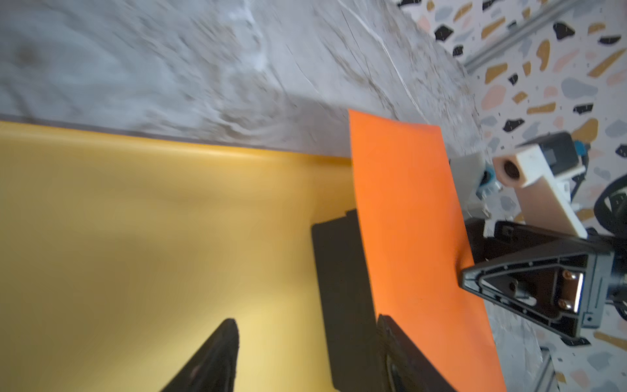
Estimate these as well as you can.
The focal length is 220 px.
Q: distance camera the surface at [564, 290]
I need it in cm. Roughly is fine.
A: 16 cm
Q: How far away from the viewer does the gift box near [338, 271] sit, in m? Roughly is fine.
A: 0.17 m
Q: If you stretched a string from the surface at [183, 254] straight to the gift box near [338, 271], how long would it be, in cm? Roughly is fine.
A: 11 cm
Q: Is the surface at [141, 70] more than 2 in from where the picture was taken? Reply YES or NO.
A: YES
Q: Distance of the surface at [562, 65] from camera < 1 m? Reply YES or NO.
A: YES
